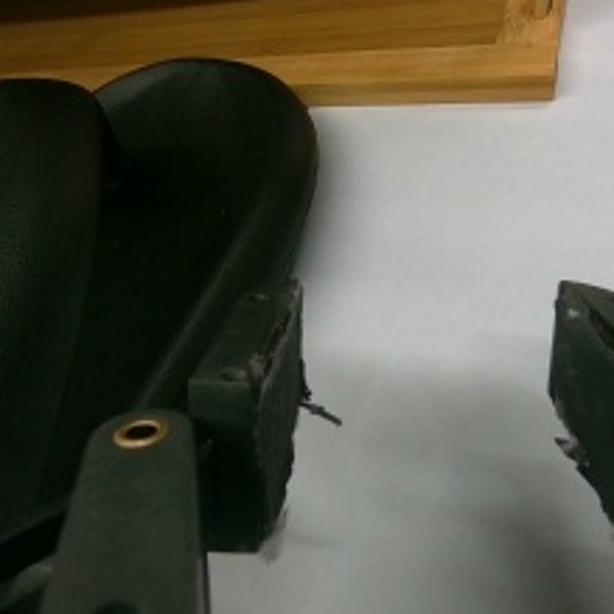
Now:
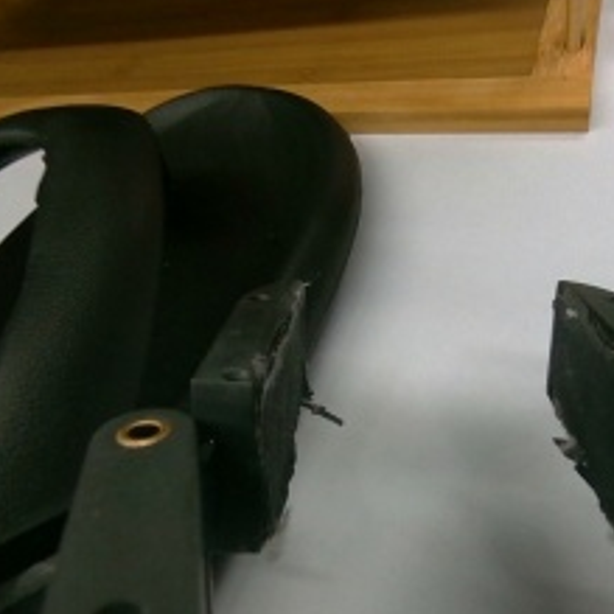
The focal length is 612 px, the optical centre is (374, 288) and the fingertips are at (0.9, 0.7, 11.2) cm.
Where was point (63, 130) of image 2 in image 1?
out of view
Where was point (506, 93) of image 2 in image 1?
[469, 62]
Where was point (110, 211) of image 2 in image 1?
[38, 189]
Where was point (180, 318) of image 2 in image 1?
[128, 299]
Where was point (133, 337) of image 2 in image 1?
[62, 320]
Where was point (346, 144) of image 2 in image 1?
[303, 117]
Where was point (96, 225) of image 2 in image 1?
[23, 203]
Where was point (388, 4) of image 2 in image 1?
out of view
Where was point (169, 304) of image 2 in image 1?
[117, 284]
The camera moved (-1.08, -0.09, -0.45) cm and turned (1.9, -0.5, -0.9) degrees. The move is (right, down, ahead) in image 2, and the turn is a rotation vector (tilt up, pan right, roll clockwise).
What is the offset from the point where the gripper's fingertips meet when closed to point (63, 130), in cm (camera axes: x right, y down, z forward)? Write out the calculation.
Same point in image 1: out of view, so can't triangulate
Depth ≈ 14.8 cm
Right of the camera = (x - centre x) * depth / focal length = (63 - 374) * 14.8 / 612 = -7.5 cm
Down from the camera = (y - centre y) * depth / focal length = (130 - 288) * 14.8 / 612 = -3.8 cm
Offset = (right, down, depth) - fingertips = (-7.5, -3.8, 14.8) - (0.9, 0.7, 11.2) = (-8.4, -4.5, 3.6) cm
Between the fingers? no
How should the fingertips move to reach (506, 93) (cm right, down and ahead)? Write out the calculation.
Same point in image 1: (469, 62)
Lens distortion: small
Without the rotation = (469, 62) rotated by (-1.9, 0.5, 0.9) degrees = (477, 86)
Parallax in x = 477 - 506 = -29 px
Pixels from centre = 477 - 374 = 103 px
Depth = (focal length * move right - pixels from centre * move ahead) / parallax = (612 * (-1.08) - 103 * (-0.45)) / (-29) = (-660.96 - (-46.35)) / (-29) = -614.61 / (-29) = 21.2 cm
Right of the camera = (x - centre x) * depth / focal length = (506 - 374) * 21.2 / 612 = 4.6 cm
Down from the camera = (y - centre y) * depth / focal length = (93 - 288) * 21.2 / 612 = -6.8 cm
Offset = (right, down, depth) - fingertips = (4.6, -6.8, 21.2) - (0.9, 0.7, 11.2) = (3.7, -7.5, 10.0) cm
Between the fingers? no
